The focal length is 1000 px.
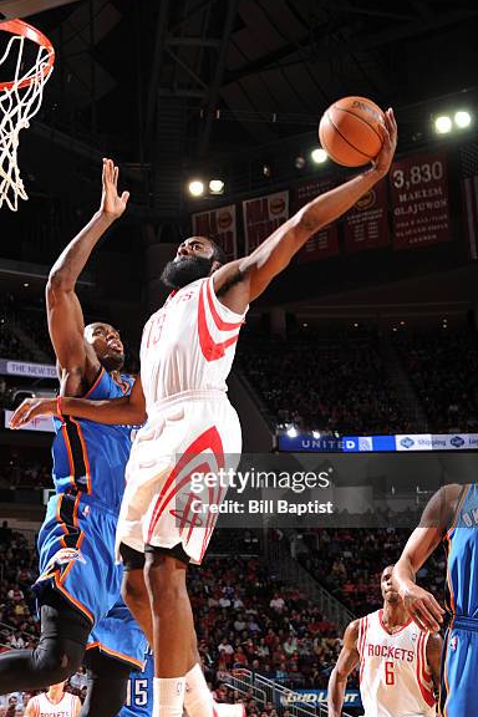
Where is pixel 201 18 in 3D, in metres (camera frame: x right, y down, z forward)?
(-0.79, -7.08, 20.72)

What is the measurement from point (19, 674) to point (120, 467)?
113 cm

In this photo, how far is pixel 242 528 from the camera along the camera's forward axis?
23.4m

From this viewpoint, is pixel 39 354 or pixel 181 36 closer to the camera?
pixel 181 36

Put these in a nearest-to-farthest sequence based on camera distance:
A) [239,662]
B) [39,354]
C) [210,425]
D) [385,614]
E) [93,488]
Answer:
[210,425] < [93,488] < [385,614] < [239,662] < [39,354]

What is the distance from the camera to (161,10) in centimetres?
1971

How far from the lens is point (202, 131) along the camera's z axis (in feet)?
75.8

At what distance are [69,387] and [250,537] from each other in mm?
18434

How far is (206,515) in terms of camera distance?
3.45 meters

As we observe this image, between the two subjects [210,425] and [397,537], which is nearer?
[210,425]

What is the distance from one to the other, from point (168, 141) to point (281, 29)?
14.1ft

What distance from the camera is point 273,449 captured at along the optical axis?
76.8 ft

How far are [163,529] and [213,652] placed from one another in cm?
1482

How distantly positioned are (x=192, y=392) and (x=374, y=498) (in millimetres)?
20077

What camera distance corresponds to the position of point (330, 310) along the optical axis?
27.2 m

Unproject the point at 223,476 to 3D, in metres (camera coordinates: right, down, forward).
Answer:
(-0.06, 0.42, 3.53)

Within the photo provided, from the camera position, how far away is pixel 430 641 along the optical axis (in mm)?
7032

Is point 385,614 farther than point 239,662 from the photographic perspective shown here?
No

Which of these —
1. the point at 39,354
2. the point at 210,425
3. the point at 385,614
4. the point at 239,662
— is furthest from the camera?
the point at 39,354

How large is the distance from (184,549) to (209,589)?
1708cm

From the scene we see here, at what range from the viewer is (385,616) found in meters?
7.15

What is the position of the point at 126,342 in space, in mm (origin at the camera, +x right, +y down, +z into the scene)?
(-3021, -417, 26675)

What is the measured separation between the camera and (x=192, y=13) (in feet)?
65.6
